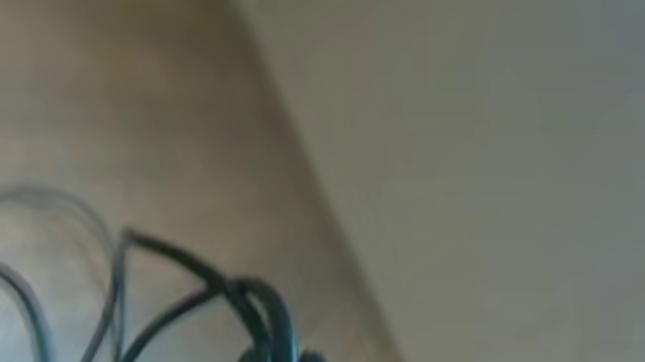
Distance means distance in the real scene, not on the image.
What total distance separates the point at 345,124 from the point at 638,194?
40.4 cm

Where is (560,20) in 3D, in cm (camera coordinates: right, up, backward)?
(31.7, 21.5, -84.5)

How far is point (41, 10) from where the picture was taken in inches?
20.34

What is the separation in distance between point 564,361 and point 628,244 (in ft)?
0.586

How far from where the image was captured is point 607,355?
2.812 ft

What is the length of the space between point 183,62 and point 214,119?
73mm

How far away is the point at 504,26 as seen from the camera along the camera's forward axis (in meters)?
0.869

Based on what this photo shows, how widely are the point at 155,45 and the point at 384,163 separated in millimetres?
398

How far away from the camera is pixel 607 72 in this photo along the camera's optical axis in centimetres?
83.3

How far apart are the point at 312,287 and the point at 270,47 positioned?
1.319ft

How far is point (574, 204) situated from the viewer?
2.812 ft

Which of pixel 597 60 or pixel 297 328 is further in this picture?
pixel 597 60

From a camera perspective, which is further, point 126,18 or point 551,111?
point 551,111

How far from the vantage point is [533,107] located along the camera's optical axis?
86.5 centimetres

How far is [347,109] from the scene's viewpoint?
3.099 ft

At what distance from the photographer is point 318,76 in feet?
3.133

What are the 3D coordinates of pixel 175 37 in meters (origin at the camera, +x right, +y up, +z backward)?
(-0.171, 0.166, -0.714)

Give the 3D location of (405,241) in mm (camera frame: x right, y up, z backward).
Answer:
(120, -87, -929)

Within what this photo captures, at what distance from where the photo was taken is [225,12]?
886 mm

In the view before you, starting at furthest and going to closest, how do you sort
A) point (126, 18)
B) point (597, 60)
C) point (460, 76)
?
point (460, 76) > point (597, 60) > point (126, 18)

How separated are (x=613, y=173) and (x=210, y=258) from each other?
21.73 inches

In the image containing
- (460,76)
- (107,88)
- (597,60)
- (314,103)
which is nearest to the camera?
(107,88)

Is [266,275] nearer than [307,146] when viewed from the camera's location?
Yes
